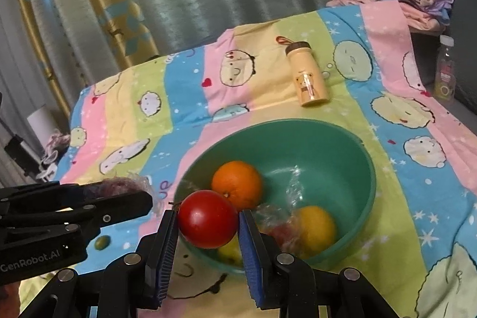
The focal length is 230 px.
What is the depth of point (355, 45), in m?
0.43
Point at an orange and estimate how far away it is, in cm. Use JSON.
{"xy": [237, 183], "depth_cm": 26.1}
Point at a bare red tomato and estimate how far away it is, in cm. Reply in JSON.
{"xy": [208, 219], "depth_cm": 11.0}
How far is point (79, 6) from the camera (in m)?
0.88
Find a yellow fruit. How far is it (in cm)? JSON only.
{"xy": [315, 230], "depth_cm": 17.5}
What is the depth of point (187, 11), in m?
0.87
